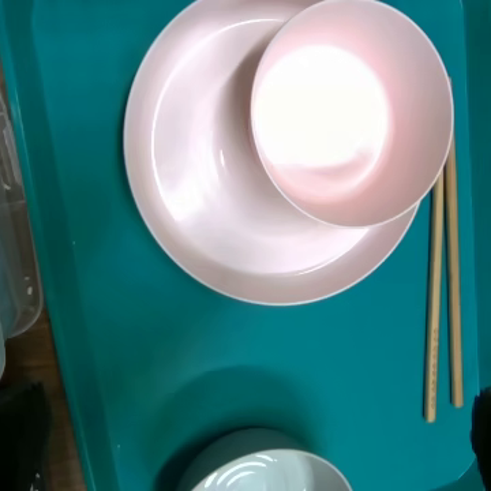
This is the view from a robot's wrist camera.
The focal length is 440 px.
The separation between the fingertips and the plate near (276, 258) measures seven inches.
